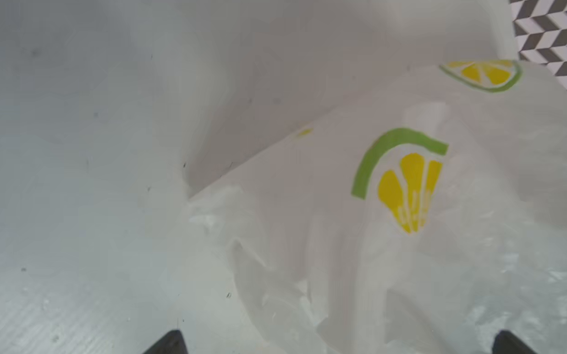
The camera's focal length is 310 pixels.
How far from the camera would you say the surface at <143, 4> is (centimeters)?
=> Its depth is about 17.5 cm.
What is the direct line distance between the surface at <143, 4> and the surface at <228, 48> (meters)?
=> Roughly 0.051 m in a straight line.
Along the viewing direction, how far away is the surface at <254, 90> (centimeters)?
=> 21.8 cm, roughly.
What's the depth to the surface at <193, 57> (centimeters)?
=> The surface at <193, 57> sits about 19.3 cm away.
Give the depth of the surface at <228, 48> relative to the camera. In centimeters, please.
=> Its depth is about 20.3 cm.
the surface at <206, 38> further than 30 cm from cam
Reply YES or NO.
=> NO
